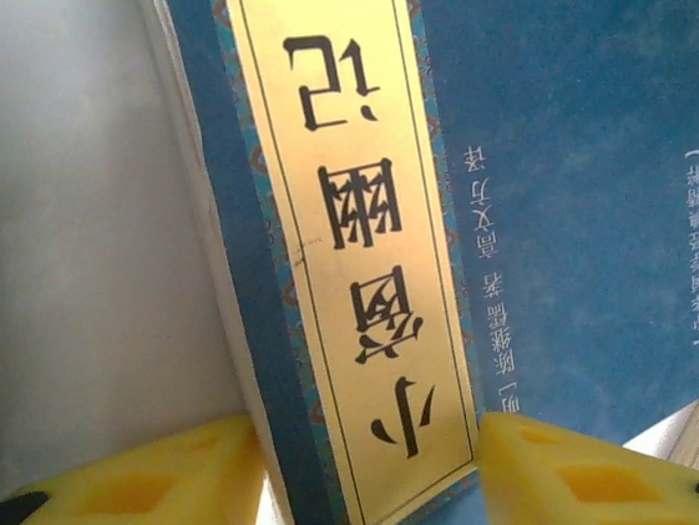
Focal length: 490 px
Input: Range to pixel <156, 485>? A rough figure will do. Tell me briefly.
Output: The camera is 0.07 meters from pixel <156, 485>.
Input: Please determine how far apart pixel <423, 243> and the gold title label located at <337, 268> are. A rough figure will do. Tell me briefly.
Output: Roughly 0.02 meters.
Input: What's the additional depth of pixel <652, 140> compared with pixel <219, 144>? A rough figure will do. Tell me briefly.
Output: I'd say 0.04 meters.
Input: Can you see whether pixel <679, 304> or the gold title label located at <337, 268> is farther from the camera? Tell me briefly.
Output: Pixel <679, 304>, I'd say.
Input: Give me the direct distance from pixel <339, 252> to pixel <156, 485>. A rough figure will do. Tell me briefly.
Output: My estimate is 0.04 meters.
